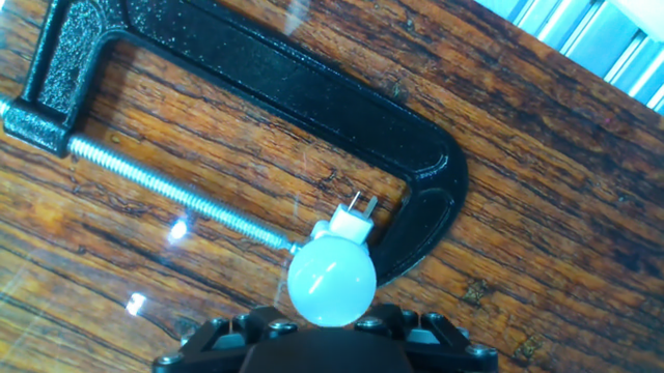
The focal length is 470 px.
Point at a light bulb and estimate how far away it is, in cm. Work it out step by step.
Location: (330, 270)
Endpoints: (287, 281), (376, 281)
Span in pixels = 376 - 287 = 89 px
Actual span ~ 4.8 cm
Depth = focal length * actual span / span in pixels = 470 * 4.8 / 89 = 25.3 cm
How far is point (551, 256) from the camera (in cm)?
37.0
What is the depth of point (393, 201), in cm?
34.8
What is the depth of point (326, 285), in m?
0.250
